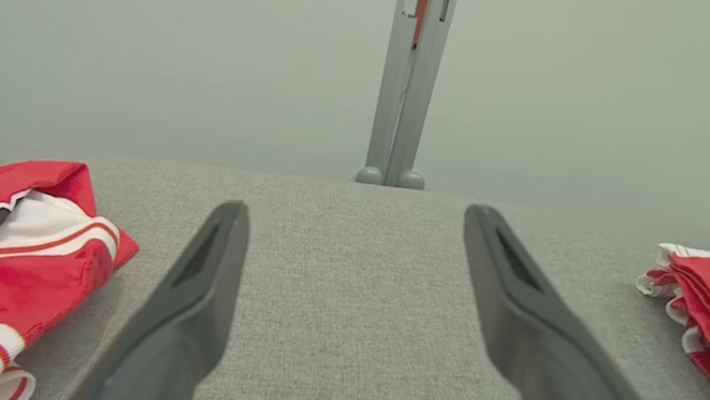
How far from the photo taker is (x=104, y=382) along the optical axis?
6.5 cm

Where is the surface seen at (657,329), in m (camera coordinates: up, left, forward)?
(-0.082, -0.193, 0.335)

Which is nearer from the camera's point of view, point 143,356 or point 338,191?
point 143,356

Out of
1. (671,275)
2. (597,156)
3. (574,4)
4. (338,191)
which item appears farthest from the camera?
(597,156)

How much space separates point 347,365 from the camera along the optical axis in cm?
26.6

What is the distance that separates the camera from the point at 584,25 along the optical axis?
71.9cm

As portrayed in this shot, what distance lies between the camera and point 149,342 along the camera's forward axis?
0.233 feet

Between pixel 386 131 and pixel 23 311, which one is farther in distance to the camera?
pixel 386 131

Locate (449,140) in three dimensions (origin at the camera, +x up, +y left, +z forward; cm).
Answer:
(9.0, -14.4, 79.2)

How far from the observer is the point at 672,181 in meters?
0.857

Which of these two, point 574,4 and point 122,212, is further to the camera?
point 574,4

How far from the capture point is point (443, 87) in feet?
2.457

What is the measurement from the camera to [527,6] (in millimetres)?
701

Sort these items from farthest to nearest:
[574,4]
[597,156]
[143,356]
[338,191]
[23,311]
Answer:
[597,156] > [574,4] > [338,191] > [23,311] > [143,356]

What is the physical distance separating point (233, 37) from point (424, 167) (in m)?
0.340

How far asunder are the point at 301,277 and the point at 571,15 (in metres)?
0.590

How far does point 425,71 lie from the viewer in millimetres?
735

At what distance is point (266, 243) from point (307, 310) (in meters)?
0.069

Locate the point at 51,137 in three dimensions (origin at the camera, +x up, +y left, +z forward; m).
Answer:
(0.090, 0.432, 0.727)

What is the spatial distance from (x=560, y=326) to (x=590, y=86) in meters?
0.779

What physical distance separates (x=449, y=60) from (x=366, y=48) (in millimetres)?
118

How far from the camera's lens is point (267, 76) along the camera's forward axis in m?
0.716

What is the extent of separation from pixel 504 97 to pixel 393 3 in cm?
21.4
